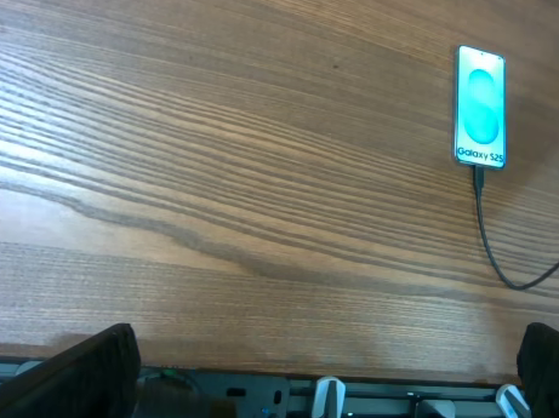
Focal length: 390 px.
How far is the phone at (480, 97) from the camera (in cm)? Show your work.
Actual span: about 14.2 cm
Endpoints: (480, 50), (480, 165)
Apparent span = 165 - 50 = 115 px
Distance = focal length * actual span / apparent span = 390 * 14.2 / 115 = 48.2 cm
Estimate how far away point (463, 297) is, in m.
0.431
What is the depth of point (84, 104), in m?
0.330
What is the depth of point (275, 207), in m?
0.374
